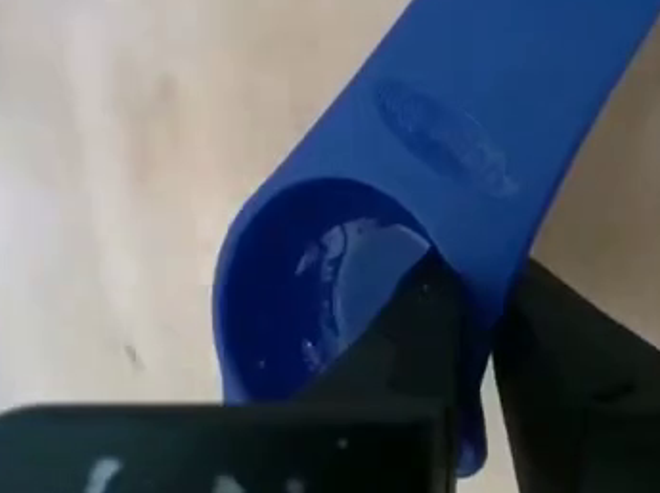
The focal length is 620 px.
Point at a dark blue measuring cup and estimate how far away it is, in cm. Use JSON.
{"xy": [425, 167], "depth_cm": 9.5}
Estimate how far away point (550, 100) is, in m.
0.091
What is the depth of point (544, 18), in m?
0.093
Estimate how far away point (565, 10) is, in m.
0.092
